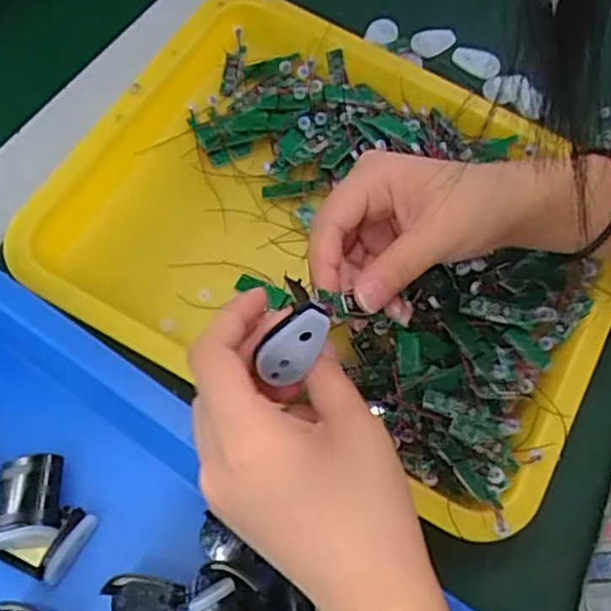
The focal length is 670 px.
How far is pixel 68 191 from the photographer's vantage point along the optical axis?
40.3 cm

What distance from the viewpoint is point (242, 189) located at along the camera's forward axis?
43.7cm

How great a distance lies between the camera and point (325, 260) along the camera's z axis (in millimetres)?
291

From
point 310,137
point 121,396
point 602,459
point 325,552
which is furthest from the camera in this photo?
point 310,137

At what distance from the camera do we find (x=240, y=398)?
23.5 centimetres

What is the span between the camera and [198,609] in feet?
0.976

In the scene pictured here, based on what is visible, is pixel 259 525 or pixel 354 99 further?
pixel 354 99

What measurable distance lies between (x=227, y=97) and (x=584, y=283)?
264 millimetres

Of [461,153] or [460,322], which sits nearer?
[460,322]

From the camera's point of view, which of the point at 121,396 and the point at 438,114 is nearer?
the point at 121,396

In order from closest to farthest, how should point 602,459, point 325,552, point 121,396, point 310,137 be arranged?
point 325,552, point 121,396, point 602,459, point 310,137

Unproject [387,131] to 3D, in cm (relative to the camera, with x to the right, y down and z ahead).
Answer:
(5.4, -11.4, 43.6)

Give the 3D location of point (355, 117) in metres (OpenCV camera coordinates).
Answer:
(0.033, -0.124, 0.440)

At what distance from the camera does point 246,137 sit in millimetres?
443

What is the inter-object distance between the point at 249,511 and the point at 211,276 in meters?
0.203

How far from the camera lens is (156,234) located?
41.9 cm

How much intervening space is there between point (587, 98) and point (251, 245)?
0.911 ft

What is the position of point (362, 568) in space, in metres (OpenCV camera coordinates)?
(0.020, 0.090, 0.230)

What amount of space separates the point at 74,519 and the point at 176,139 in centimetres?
24.3

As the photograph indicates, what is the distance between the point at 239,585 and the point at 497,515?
132mm

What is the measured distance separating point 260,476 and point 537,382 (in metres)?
0.212

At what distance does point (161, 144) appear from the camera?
43.7 centimetres

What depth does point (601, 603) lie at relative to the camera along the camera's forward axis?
1.035 feet
